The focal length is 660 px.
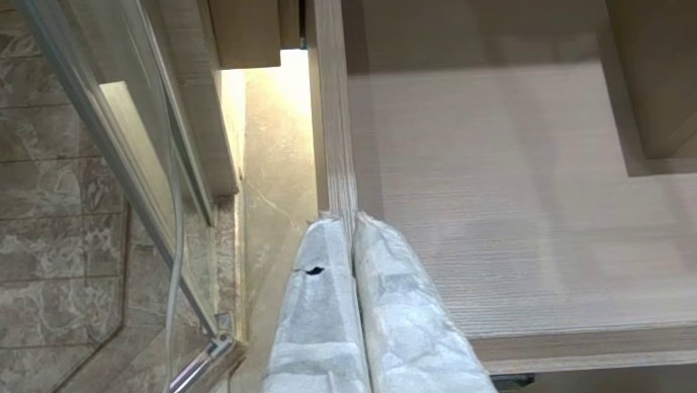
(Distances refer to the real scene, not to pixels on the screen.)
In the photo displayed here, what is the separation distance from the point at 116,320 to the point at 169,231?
29.9 centimetres

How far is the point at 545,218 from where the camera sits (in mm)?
490

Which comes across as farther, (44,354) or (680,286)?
(44,354)

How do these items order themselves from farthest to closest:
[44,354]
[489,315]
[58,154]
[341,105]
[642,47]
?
[58,154], [44,354], [642,47], [489,315], [341,105]

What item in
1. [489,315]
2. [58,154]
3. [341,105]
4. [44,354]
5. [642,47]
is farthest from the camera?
[58,154]

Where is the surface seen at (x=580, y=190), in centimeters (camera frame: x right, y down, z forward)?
(16.9, -0.2, 50.1)

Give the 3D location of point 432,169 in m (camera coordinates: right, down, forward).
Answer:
(0.061, -0.019, 0.503)

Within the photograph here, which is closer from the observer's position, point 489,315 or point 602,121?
point 489,315

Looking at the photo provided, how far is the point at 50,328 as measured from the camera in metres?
0.64

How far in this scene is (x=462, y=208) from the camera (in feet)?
1.61

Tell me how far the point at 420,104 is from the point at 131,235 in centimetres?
36.9

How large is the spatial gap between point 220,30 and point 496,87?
230 mm

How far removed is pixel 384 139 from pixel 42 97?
1.576 ft

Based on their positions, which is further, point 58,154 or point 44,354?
point 58,154

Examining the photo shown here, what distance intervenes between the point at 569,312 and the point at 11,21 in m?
0.74

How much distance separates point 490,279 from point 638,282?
4.09 inches

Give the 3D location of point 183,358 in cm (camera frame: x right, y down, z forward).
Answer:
(-16.7, 16.3, 63.3)

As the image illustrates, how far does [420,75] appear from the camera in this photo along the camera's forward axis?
54.0 centimetres

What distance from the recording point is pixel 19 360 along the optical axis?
62.4cm

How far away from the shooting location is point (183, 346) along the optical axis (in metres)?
0.63

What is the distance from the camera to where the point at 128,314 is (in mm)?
665

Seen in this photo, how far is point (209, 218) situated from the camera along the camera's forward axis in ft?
2.22

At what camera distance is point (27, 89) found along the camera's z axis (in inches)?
30.66
